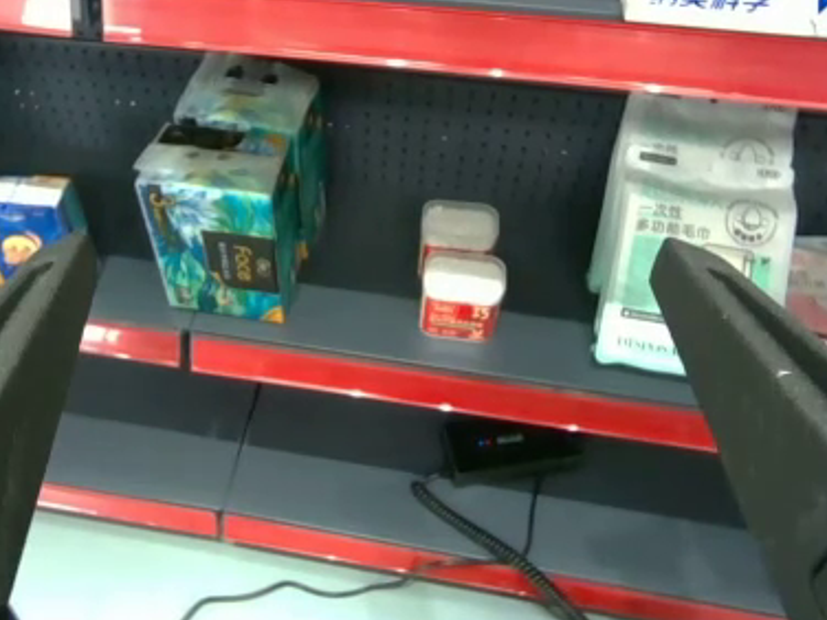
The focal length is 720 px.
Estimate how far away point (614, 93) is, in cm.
76.6
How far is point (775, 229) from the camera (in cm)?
70.4
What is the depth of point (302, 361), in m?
0.726
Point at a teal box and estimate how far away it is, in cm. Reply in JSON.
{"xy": [216, 194], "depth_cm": 63.4}
